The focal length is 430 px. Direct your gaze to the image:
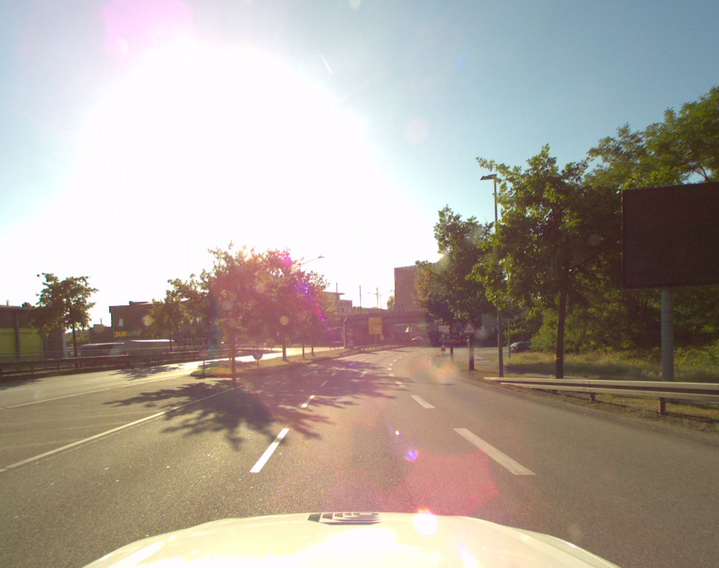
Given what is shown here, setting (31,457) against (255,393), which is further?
(255,393)

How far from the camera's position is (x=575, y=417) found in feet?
30.4

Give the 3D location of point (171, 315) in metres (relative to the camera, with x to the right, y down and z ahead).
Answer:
(-16.44, 2.75, 36.96)

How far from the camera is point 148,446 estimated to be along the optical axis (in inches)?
256

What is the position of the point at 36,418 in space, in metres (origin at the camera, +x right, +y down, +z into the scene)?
(-7.21, 2.93, 8.99)

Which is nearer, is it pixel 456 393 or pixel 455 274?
pixel 456 393

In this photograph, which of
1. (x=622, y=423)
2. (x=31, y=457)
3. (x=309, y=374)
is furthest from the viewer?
(x=309, y=374)

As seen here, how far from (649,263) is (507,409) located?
4.35m

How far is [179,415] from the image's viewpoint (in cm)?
932

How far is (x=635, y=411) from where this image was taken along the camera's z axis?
8.94 meters

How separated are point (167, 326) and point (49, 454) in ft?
111

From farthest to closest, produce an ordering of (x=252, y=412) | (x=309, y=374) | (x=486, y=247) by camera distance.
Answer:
(x=309, y=374) → (x=486, y=247) → (x=252, y=412)

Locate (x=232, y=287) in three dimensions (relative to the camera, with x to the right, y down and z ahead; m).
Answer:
(-6.98, 0.21, 23.61)

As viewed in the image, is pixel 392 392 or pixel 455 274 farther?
pixel 455 274

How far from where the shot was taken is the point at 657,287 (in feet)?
32.6

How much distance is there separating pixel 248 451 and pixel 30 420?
613 cm

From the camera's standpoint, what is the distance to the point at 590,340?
28266 mm

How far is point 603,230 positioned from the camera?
1186 cm

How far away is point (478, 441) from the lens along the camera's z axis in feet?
22.4

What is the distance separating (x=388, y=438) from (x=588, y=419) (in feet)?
15.3

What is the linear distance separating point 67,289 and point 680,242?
28711mm

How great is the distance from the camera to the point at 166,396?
13.1 metres

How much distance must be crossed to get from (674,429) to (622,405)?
264cm
